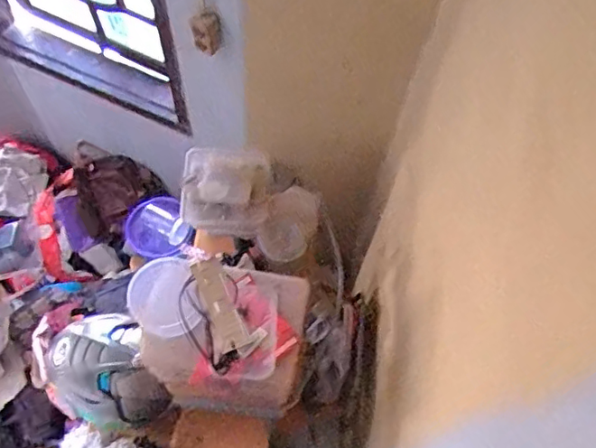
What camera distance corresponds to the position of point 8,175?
247.6cm

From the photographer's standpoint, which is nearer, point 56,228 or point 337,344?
point 337,344

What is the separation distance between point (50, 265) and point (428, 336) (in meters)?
1.841

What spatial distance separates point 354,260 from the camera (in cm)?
215.0

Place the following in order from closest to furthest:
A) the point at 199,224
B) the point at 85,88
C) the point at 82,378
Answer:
1. the point at 82,378
2. the point at 199,224
3. the point at 85,88

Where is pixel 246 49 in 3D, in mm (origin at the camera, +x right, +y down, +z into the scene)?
(-143, -482, 1583)

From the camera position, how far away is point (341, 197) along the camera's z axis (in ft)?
6.459

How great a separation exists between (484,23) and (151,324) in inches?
33.72

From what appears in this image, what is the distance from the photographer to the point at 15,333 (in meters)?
1.927

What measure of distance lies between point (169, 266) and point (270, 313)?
0.219 m

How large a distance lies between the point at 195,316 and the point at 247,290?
12.3cm

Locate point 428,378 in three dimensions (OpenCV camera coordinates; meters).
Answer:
(0.273, 0.324, 1.201)

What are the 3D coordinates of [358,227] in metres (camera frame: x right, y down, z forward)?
(0.217, 0.011, 2.044)

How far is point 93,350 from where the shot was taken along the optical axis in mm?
1303

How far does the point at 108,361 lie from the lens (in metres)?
1.286

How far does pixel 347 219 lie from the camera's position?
6.671 feet

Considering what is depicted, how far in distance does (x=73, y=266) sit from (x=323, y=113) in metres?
1.361

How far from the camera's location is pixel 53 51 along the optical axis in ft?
6.841

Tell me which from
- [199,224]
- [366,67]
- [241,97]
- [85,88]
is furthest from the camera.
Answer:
[85,88]

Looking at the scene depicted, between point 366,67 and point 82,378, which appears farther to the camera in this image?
point 366,67

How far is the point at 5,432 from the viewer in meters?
1.992

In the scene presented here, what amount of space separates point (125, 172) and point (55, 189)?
29.7cm

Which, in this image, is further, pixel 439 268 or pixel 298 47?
pixel 298 47
